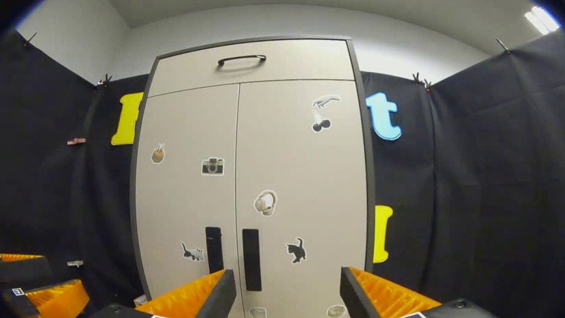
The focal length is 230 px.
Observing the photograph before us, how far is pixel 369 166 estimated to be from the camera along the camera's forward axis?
0.40m

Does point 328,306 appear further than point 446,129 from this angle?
No

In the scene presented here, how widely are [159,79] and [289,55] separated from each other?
13.89 inches

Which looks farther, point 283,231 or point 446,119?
point 446,119

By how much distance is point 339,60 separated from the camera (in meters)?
0.46

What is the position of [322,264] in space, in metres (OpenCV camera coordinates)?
(0.077, 0.226, 0.369)

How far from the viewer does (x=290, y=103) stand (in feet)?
1.46

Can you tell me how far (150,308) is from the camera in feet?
0.24

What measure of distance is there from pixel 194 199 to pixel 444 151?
41.98 inches

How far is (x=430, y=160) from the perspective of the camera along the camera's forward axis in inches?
37.12

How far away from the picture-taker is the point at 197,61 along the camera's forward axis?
0.50 m

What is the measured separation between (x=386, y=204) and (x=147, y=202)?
41.10 inches

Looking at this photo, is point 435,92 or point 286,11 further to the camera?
point 286,11

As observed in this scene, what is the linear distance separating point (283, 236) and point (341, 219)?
115 millimetres

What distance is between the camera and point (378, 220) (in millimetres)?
1005

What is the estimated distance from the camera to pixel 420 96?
1.02 m

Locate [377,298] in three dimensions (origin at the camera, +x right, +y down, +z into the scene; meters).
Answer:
(0.052, 0.085, 0.088)

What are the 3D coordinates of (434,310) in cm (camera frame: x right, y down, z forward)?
(6.8, 7.4, 5.6)

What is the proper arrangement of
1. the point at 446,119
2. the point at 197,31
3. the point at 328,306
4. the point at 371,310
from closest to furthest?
1. the point at 371,310
2. the point at 328,306
3. the point at 446,119
4. the point at 197,31

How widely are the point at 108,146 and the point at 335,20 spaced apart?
177.5 cm

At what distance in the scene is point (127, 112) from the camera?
37.05 inches

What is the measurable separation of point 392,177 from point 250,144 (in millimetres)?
887

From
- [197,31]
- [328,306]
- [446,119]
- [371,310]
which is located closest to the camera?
[371,310]
